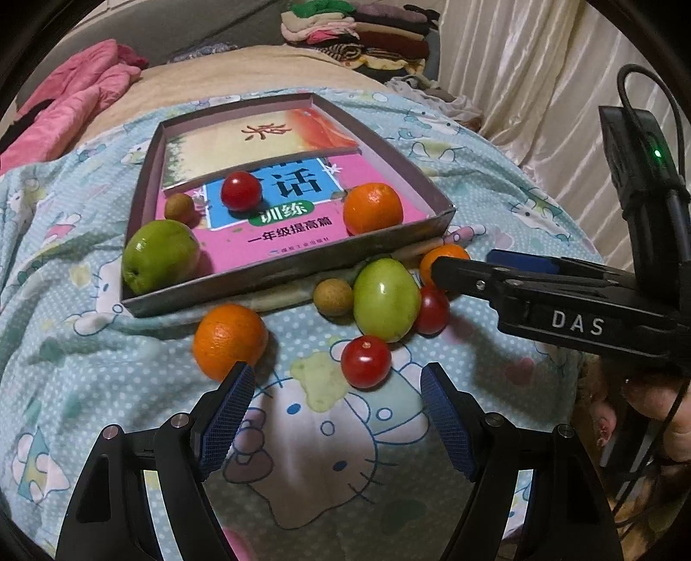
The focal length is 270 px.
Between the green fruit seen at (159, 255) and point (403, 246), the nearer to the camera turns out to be the green fruit seen at (159, 255).
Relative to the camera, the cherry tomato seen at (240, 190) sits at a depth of 6.7 inches.
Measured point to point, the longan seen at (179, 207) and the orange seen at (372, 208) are 5.5 inches apart.
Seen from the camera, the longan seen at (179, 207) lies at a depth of 6.4 inches.
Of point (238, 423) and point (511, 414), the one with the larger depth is point (511, 414).
